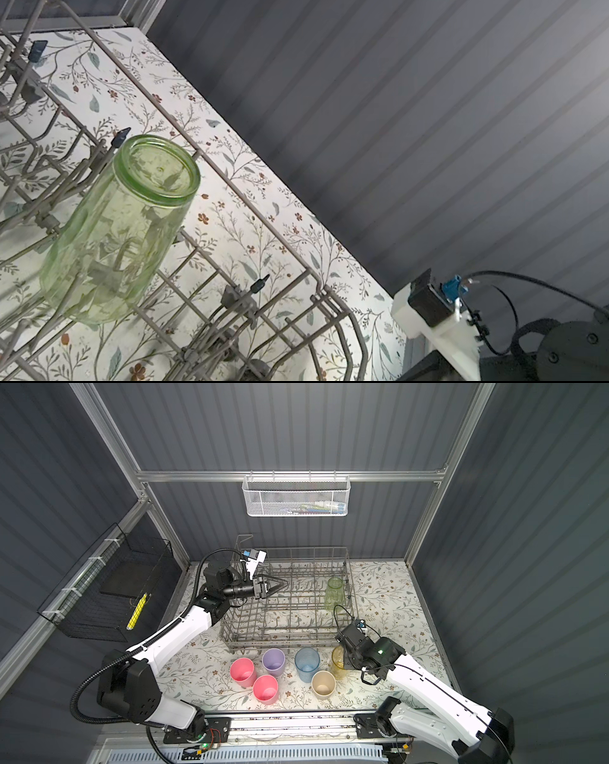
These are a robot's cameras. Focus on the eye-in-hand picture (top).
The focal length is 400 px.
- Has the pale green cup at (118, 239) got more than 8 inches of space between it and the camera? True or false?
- True
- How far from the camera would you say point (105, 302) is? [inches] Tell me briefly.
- Approximately 13.7 inches.
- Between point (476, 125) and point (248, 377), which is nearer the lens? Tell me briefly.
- Point (248, 377), I think.
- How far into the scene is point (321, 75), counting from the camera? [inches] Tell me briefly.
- It's about 27.6 inches away.
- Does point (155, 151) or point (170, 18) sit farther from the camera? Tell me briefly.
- Point (170, 18) is the more distant one.
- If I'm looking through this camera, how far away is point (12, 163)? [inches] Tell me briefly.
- The depth is 17.4 inches.
